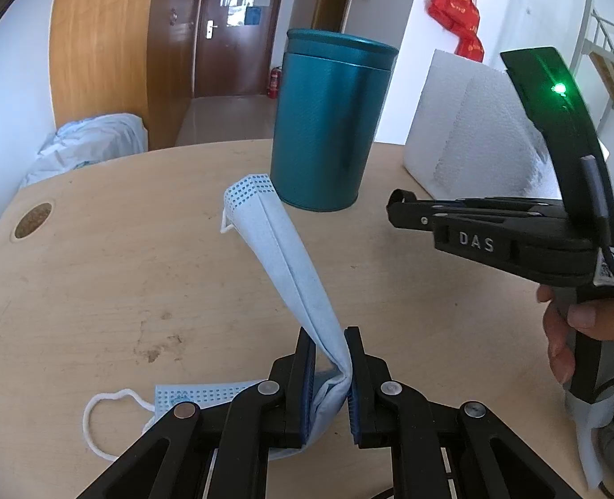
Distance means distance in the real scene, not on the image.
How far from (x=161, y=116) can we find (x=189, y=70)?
1670 millimetres

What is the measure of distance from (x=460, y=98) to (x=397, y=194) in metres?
0.133

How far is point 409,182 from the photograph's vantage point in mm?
296

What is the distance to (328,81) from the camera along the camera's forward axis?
0.521 ft

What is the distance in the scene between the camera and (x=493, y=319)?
0.164 m

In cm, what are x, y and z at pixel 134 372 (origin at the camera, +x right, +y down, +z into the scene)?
(-9.2, 6.2, 11.2)

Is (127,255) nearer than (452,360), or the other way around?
(452,360)

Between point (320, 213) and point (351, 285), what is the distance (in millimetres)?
76

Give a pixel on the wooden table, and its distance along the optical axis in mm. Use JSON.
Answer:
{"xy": [104, 293], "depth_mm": 142}

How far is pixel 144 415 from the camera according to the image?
0.319 feet

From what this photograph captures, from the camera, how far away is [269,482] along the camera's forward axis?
0.282 ft

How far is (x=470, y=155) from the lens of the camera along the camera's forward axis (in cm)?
21.3

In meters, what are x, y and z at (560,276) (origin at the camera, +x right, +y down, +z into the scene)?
(0.092, 0.008, 0.067)

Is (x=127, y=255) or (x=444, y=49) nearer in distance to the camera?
(x=127, y=255)

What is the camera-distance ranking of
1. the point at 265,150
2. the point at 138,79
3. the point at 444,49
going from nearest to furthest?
the point at 265,150
the point at 138,79
the point at 444,49

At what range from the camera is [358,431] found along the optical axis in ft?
0.212

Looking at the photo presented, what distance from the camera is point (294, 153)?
0.204m

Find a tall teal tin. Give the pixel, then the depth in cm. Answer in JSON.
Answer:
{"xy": [331, 128], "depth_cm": 18.3}

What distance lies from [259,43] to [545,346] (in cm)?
389.2

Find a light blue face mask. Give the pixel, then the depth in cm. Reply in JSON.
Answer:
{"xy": [282, 248], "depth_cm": 9.9}
